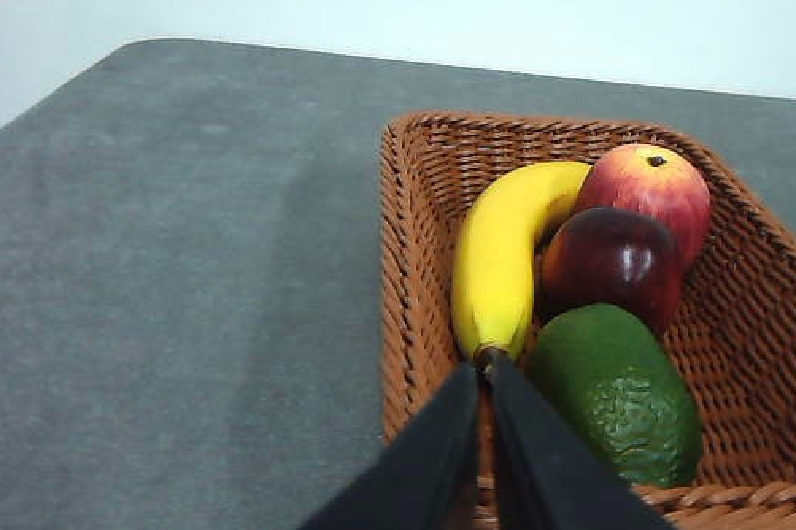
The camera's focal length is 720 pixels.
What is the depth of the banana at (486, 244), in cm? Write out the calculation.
Real size: about 3.9 cm
Endpoints: (458, 234), (533, 263)
Size in pixels = sqrt((533 - 458)^2 + (263 - 234)^2) = 80 px
Depth = focal length * real size / size in pixels = 720 * 3.9 / 80 = 35.1 cm
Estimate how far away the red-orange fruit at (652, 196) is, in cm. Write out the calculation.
Real size: about 6.5 cm
Endpoints: (594, 164), (709, 227)
Size in pixels = sqrt((709 - 594)^2 + (227 - 164)^2) = 131 px
Depth = focal length * real size / size in pixels = 720 * 6.5 / 131 = 35.7 cm
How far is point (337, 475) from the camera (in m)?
0.272
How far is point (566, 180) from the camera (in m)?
0.401
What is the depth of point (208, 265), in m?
0.381
